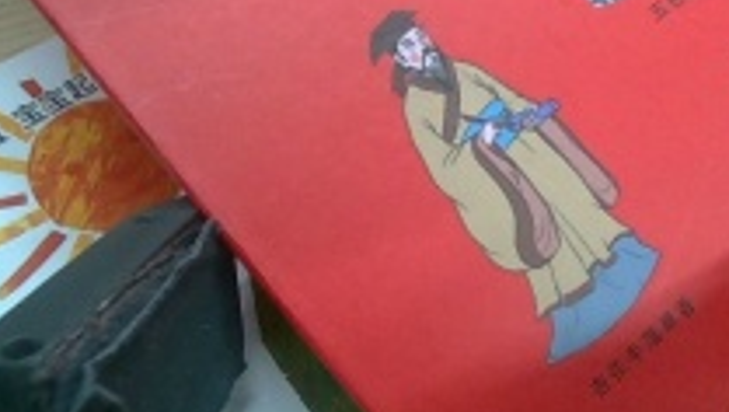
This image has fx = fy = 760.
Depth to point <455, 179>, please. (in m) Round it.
I'd estimate 0.08 meters.
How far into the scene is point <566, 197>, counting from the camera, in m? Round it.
Approximately 0.08 meters.
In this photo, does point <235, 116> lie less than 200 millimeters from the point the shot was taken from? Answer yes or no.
yes
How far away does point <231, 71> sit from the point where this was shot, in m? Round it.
0.08 meters or so.
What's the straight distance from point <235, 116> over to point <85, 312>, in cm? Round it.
approx 3 centimeters
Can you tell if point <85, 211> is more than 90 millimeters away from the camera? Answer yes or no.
yes
